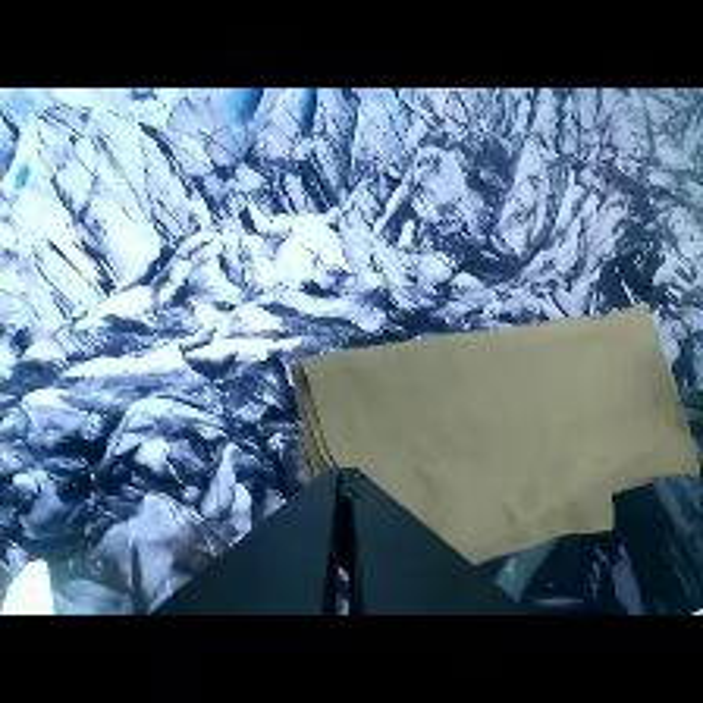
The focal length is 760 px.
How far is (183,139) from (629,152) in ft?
1.44

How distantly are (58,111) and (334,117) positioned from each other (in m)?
0.21

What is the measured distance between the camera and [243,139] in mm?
561

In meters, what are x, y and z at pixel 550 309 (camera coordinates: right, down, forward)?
(0.194, -0.048, 0.661)

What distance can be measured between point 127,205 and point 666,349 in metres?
0.50

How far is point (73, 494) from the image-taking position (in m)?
0.48

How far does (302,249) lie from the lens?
0.57 meters

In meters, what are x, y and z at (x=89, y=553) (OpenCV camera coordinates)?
(-0.151, 0.120, 0.474)

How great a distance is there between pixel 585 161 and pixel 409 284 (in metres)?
0.24

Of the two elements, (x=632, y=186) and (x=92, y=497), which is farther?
(x=632, y=186)

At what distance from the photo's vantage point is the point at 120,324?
0.51m

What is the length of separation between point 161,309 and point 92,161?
0.11 m

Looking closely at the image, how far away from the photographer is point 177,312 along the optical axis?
52.3 cm

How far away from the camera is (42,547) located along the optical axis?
46.4cm

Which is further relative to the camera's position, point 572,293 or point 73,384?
point 572,293

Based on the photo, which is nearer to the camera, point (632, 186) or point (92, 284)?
point (92, 284)

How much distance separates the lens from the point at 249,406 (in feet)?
1.75

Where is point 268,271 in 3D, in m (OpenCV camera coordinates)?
(-0.045, -0.068, 0.556)

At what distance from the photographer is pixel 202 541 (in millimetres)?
503

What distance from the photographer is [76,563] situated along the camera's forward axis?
471 mm

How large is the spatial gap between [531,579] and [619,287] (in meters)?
0.28
